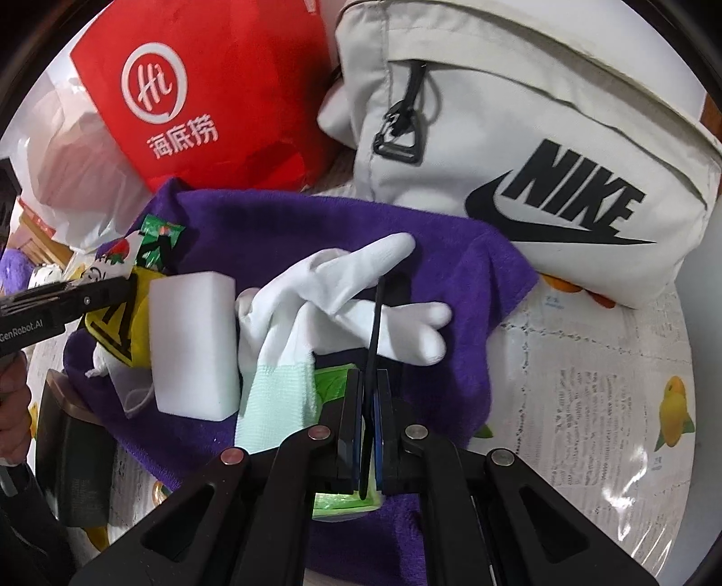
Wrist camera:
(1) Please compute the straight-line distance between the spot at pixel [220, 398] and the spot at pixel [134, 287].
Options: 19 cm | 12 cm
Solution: 12 cm
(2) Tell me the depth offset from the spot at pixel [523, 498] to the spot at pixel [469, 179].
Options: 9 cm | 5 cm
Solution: 9 cm
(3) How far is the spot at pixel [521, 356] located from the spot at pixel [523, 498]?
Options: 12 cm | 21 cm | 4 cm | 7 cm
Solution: 12 cm
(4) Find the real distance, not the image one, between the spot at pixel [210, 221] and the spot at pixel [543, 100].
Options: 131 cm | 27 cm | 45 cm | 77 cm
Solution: 27 cm
